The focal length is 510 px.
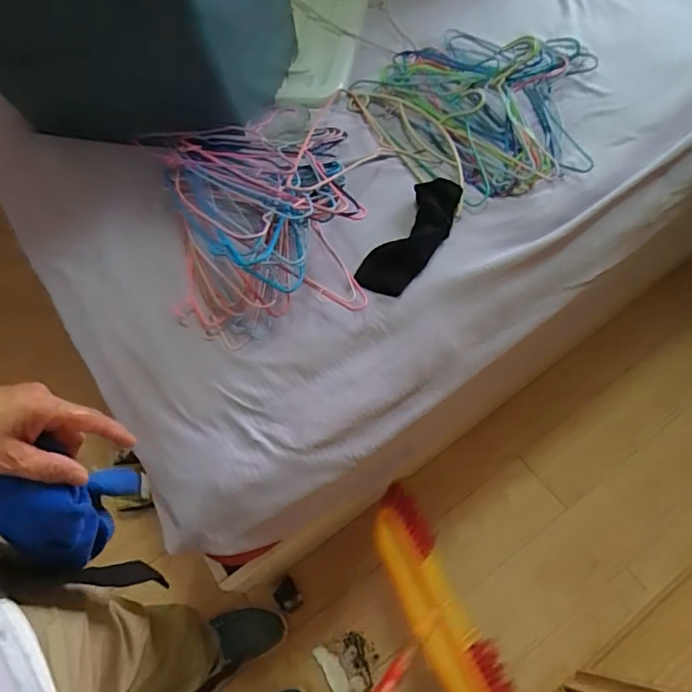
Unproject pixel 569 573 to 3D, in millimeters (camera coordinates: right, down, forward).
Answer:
(472, 480, 1080)

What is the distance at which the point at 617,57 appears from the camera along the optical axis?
3.273ft

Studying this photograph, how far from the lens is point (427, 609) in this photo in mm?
871

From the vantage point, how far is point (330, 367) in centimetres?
75.2

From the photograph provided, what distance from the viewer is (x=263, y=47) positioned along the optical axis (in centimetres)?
100.2

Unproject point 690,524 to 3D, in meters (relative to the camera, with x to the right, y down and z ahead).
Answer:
(0.750, 0.388, 1.113)

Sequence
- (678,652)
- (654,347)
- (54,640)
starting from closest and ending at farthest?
(54,640) < (678,652) < (654,347)

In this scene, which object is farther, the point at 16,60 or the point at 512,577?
the point at 512,577

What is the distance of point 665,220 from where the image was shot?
0.88 metres

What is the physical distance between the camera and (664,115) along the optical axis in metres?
0.91

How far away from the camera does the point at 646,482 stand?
117.3 cm

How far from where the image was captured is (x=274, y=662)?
107.3cm

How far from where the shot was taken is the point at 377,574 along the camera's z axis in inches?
44.05

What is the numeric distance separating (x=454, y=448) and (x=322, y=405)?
0.61m

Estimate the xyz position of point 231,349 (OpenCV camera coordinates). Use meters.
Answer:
(-0.175, 0.006, 0.783)

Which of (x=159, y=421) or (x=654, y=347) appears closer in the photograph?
(x=159, y=421)

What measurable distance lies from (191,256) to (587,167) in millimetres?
688

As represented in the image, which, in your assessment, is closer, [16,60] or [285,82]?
[16,60]

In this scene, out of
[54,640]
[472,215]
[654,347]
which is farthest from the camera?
[654,347]

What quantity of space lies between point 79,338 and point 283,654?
2.529ft

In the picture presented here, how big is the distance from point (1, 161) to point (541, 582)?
164.2 cm

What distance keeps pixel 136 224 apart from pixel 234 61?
398 mm

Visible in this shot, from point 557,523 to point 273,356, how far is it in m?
0.78
